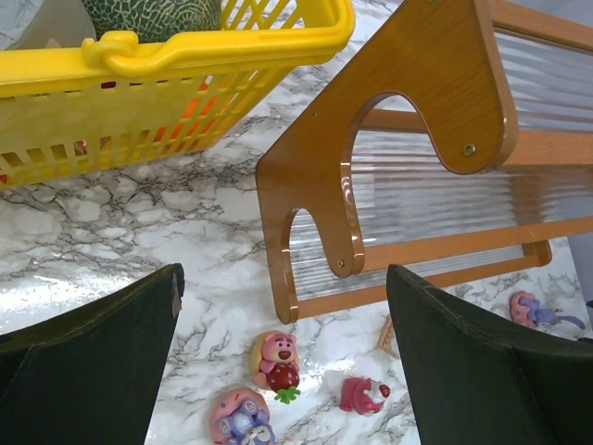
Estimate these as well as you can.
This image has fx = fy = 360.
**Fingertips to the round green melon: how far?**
~228 mm

